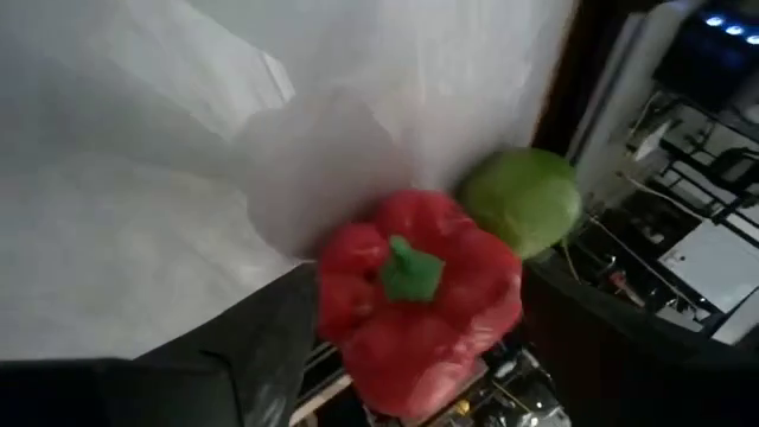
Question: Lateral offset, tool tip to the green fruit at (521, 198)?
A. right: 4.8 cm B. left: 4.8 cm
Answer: A. right: 4.8 cm

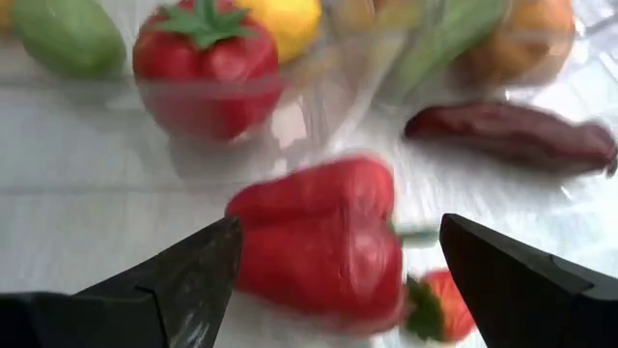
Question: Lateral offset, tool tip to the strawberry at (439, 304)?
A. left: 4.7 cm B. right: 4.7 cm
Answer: B. right: 4.7 cm

